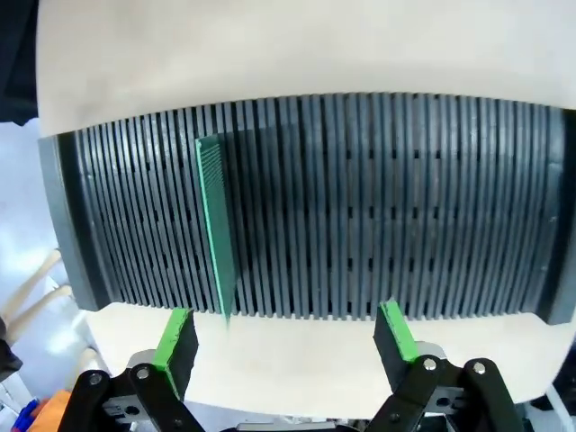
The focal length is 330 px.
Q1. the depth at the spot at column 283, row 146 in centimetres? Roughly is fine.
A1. 23

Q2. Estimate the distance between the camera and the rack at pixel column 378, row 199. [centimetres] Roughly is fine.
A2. 22

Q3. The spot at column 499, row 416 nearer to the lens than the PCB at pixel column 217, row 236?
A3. Yes.

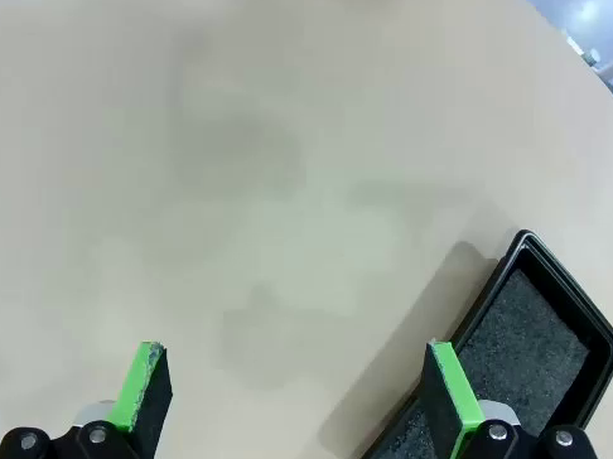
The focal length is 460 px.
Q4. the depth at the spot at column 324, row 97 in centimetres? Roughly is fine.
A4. 27

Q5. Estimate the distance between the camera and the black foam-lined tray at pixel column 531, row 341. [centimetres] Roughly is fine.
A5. 27

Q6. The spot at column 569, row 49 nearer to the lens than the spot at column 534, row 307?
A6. No.

